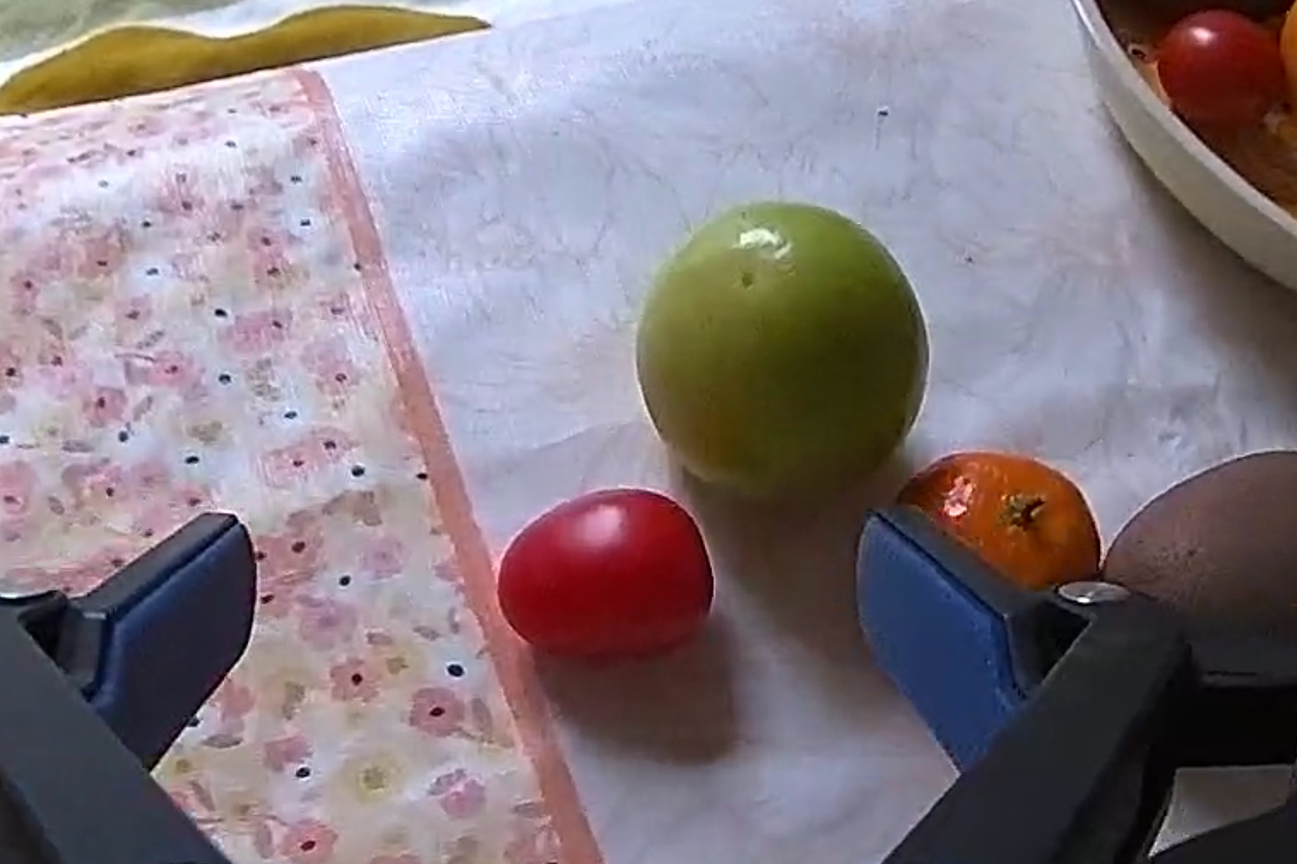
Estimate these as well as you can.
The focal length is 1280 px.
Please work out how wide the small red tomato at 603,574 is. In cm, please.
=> 3.6cm
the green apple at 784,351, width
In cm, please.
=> 5.3cm
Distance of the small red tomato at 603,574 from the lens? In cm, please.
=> 20.6cm
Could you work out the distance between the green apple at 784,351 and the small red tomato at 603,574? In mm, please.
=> 47mm
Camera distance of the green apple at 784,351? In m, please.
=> 0.210m
